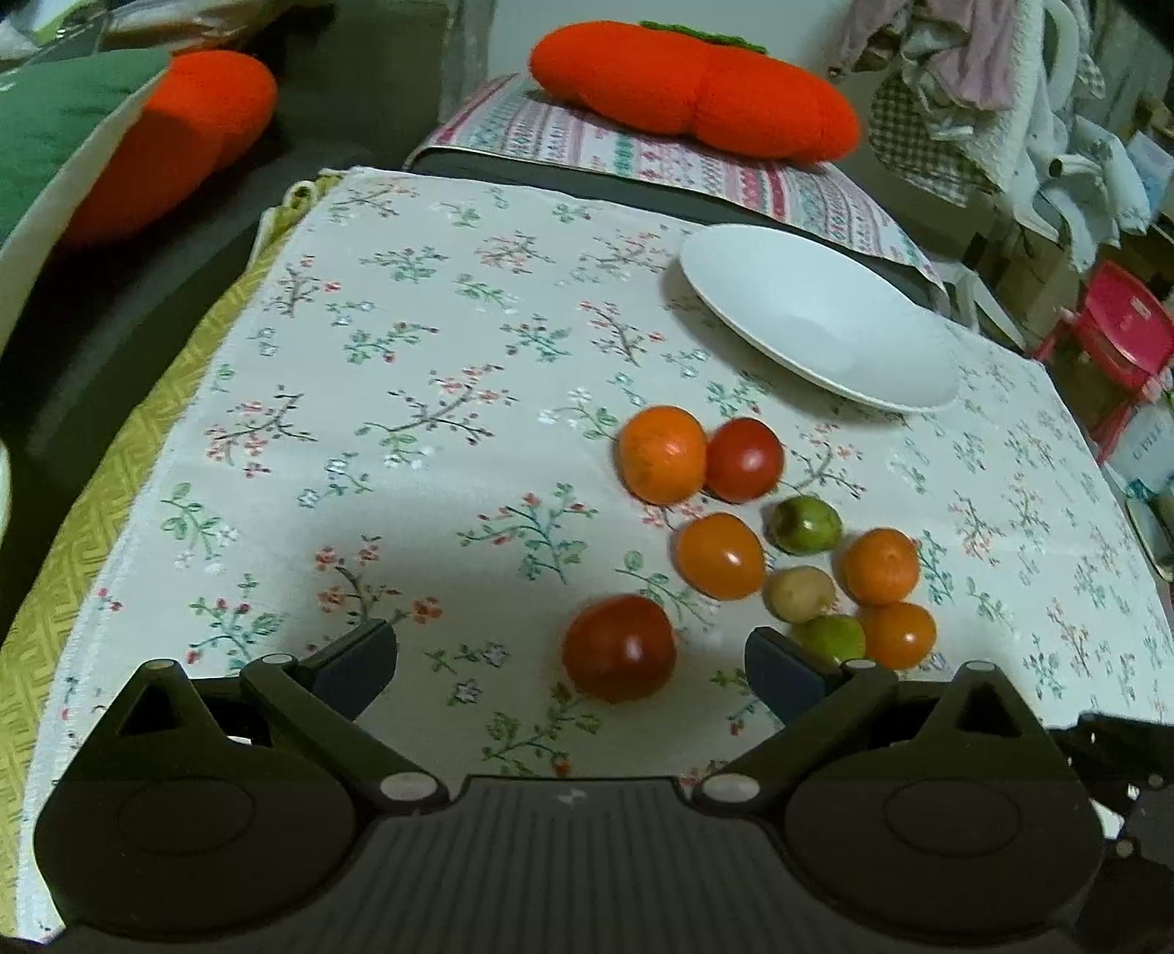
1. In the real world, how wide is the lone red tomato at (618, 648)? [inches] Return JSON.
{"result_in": 1.5}
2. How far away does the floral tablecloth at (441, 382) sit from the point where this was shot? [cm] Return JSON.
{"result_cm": 26.9}
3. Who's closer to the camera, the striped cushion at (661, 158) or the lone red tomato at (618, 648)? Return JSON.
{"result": "lone red tomato"}
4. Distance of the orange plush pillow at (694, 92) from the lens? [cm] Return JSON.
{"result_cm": 37.9}
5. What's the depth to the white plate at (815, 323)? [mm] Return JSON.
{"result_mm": 369}
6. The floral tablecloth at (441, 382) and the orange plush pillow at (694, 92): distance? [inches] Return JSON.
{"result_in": 14.5}
